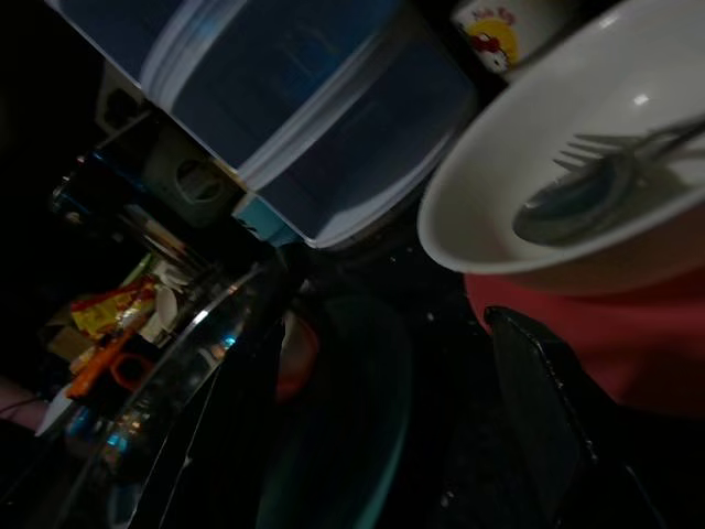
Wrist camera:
### What's farther from the viewpoint: point (452, 162) or point (303, 109)?
point (303, 109)

### Compute the depth of point (148, 246) in camera coordinates.
63.8 centimetres

### Out of point (180, 216) and point (295, 365), which is closer in?
point (295, 365)

